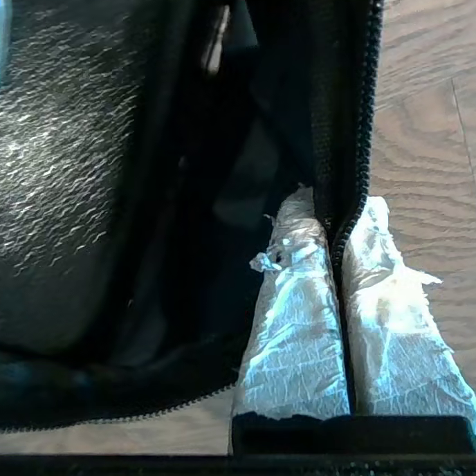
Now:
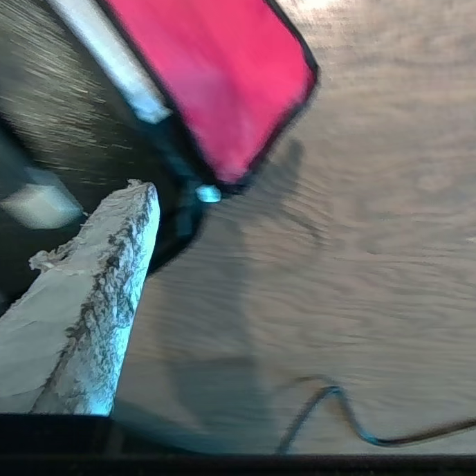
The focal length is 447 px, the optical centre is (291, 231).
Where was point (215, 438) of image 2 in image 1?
out of view
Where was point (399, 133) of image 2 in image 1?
out of view
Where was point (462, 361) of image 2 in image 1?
out of view
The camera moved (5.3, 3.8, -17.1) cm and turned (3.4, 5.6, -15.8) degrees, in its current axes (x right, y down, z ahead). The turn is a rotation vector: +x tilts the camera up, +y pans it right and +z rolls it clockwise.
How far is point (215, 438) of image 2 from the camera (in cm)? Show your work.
In image 1: out of view, so can't triangulate
Estimated depth ≈ 58.5 cm
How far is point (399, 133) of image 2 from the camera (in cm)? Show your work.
In image 1: out of view, so can't triangulate
Estimated depth ≈ 43.3 cm
